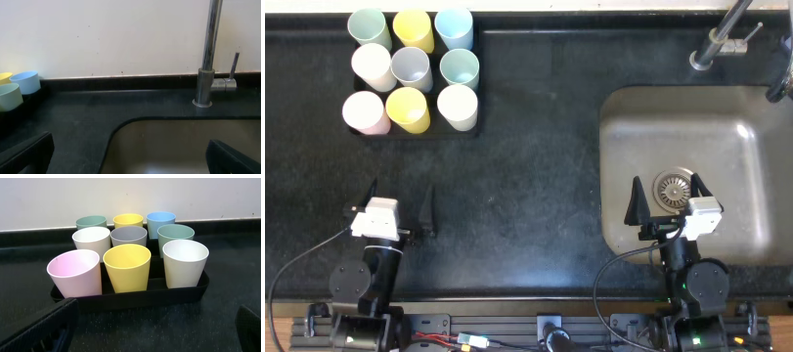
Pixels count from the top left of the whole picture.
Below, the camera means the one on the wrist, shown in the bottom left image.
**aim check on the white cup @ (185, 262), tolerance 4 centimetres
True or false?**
false

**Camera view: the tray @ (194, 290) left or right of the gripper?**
right

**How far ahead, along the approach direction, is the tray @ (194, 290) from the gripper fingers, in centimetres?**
15.2 centimetres

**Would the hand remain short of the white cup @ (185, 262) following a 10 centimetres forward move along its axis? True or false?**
true

